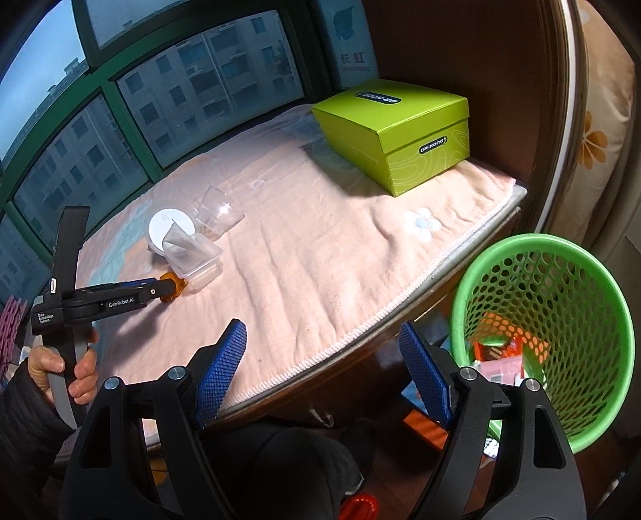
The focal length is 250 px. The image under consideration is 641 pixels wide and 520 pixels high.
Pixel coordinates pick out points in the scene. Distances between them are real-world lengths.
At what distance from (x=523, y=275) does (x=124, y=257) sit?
70.3 cm

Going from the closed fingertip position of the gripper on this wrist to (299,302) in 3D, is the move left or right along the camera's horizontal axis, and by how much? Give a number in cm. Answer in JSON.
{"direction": "left", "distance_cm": 2.1}

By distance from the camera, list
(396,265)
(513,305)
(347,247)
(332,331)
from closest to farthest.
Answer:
(332,331) < (396,265) < (347,247) < (513,305)

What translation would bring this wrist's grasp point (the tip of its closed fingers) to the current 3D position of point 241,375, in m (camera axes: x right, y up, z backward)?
(-0.068, -0.059, -0.049)

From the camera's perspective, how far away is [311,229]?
272mm

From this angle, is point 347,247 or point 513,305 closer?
point 347,247

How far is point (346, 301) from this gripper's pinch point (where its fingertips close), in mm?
73

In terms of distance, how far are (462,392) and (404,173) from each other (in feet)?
0.790

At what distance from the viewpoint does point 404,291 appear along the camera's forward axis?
0.192 metres

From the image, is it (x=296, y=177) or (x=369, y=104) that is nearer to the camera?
(x=369, y=104)

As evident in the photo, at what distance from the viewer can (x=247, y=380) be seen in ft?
0.571

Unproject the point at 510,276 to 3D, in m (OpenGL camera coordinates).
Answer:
(0.263, -0.024, -0.271)

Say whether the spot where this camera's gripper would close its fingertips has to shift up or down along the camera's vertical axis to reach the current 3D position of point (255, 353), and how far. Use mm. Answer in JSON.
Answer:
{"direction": "down", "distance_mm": 42}

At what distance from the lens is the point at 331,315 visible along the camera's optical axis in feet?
0.639

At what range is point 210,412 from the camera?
2.61 inches

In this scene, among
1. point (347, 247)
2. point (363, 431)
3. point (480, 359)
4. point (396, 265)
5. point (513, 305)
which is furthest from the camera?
point (363, 431)

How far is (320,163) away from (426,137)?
188 mm

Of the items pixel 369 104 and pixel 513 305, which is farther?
pixel 513 305

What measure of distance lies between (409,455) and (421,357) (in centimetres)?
66.1

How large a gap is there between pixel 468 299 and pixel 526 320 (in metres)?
0.220

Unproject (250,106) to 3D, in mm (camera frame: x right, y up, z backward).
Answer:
(-239, 505, -681)

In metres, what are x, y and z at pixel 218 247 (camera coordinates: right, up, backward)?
(-0.125, 0.013, -0.280)

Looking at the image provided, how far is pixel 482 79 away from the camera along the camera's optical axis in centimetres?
19.3

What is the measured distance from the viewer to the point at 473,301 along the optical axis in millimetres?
258

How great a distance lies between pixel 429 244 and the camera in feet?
0.703

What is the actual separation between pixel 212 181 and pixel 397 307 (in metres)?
0.446

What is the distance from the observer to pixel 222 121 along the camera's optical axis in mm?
667
